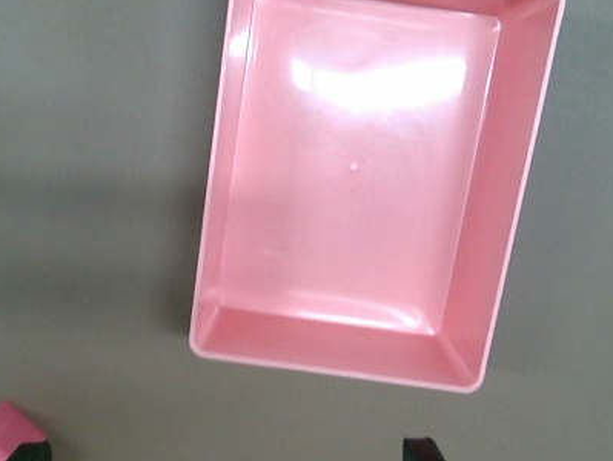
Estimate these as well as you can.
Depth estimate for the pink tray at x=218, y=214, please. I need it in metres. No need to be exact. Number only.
0.51
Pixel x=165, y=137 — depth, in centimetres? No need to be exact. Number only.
54
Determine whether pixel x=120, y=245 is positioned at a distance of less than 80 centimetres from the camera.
Yes
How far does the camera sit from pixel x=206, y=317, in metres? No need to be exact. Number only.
0.52
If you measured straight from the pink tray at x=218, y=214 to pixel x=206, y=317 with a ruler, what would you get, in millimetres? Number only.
92
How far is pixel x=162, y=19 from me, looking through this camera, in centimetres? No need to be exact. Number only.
52
